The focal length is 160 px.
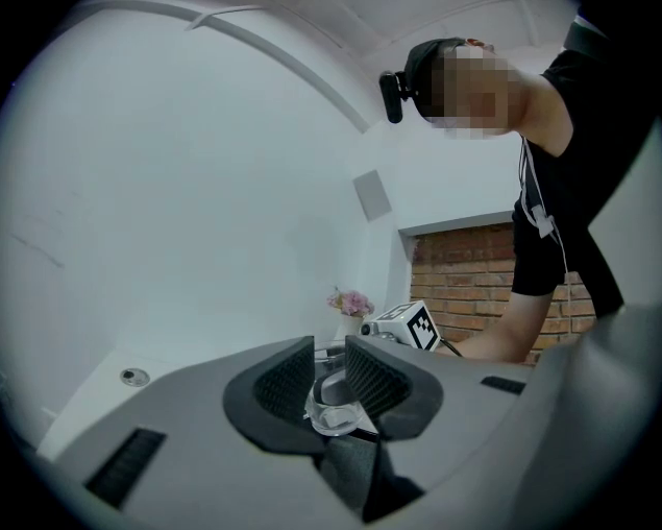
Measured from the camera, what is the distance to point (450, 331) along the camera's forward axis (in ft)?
1.781

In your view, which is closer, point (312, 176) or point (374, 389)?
point (374, 389)

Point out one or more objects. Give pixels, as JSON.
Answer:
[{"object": "cup", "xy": [334, 413]}]

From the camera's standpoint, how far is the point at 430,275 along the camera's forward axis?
27.10 inches

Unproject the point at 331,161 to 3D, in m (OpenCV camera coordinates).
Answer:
(0.000, -0.494, 0.669)

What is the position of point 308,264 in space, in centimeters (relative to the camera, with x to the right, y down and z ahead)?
(-8.2, -0.2, 56.0)

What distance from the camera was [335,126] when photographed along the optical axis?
2.318 feet

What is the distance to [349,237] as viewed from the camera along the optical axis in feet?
2.335

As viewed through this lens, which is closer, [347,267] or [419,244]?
[347,267]

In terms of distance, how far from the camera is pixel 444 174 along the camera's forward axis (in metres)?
0.594

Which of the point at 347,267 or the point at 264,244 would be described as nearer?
the point at 264,244

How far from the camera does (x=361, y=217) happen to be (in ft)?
2.546

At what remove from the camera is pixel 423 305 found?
0.636 feet

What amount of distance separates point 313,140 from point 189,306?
0.784m

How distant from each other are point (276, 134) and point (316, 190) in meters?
0.278

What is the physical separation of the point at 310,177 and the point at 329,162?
17.2 cm

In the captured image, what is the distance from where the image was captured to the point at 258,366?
68 mm

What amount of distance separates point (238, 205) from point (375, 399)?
0.517 metres
